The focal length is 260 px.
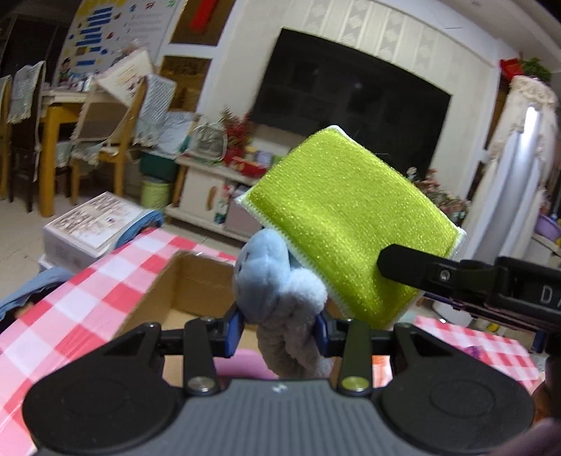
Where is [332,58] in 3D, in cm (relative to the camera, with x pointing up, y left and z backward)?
(110.9, -31.1, -121.4)

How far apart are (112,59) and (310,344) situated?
2387mm

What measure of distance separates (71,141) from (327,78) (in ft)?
5.034

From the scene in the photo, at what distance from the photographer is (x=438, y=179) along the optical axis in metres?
1.445

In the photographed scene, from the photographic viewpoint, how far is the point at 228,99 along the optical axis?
141.7cm

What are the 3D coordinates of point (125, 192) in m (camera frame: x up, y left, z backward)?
(0.386, 1.072, -1.570)

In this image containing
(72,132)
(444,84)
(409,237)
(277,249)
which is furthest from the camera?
(444,84)

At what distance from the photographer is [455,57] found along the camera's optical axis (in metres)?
1.101

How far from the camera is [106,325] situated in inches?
10.09

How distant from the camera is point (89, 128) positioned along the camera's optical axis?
40.53 inches

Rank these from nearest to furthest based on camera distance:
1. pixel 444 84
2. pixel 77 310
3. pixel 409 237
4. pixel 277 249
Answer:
pixel 277 249 < pixel 409 237 < pixel 77 310 < pixel 444 84

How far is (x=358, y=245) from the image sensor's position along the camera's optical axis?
15.4 centimetres

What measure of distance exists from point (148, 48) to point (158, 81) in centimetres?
65.1

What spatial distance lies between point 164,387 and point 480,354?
49.7cm

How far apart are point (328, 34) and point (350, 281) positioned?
67.81 inches

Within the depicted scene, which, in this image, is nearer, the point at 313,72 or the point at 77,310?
the point at 77,310

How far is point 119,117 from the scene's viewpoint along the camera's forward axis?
109.3cm

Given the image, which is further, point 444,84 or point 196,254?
point 444,84

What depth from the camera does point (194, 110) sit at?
1469 mm

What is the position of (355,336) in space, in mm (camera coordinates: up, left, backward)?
(-31, -27, -86)

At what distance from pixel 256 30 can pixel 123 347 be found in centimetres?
181.9

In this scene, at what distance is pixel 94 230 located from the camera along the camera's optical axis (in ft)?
1.394

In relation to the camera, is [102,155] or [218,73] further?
[218,73]
